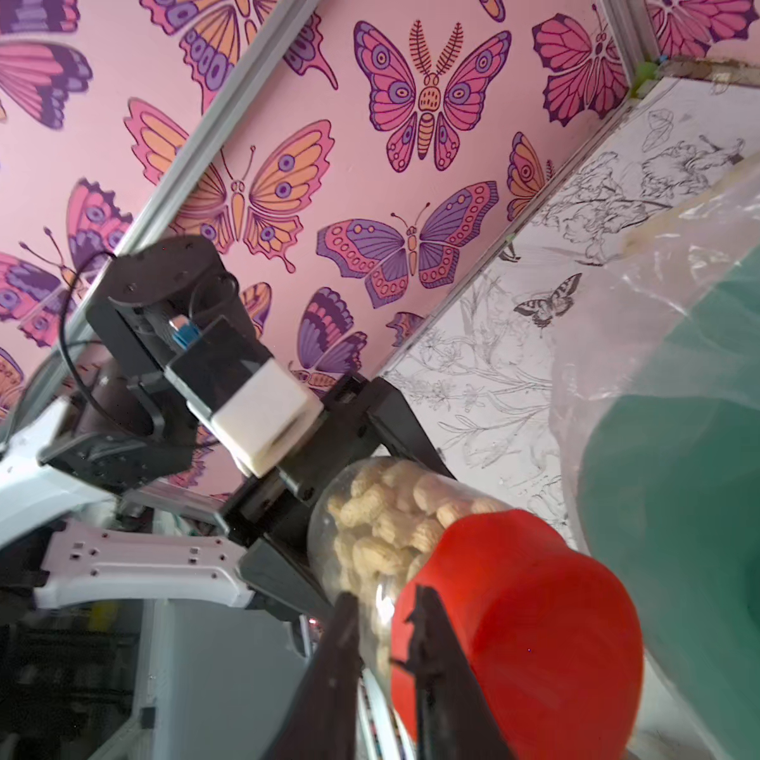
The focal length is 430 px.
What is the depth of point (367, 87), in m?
0.545
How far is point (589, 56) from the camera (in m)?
0.614
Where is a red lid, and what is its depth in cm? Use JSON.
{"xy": [541, 610], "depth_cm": 9.1}
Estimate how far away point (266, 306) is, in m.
0.669
